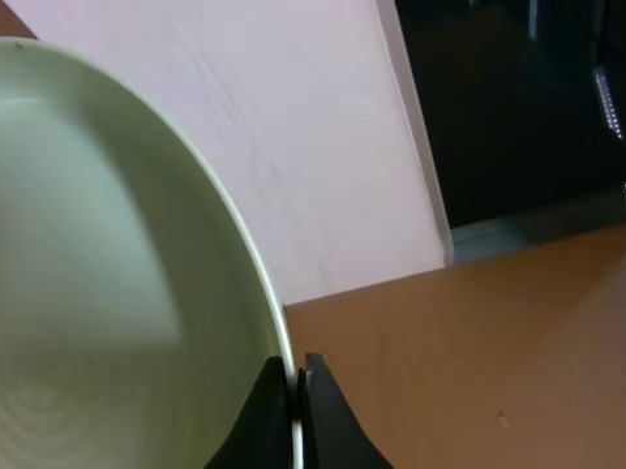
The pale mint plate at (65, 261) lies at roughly 0.118 metres from the camera.
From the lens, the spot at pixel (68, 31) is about 0.453 metres away.
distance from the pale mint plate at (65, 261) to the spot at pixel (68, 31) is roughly 0.458 metres
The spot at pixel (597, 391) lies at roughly 0.695 metres from the camera.
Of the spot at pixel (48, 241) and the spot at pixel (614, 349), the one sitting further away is the spot at pixel (614, 349).
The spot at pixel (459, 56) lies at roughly 0.906 metres from the camera.
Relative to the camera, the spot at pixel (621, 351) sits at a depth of 0.719 metres.
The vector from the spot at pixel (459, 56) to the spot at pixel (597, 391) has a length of 0.671 metres.
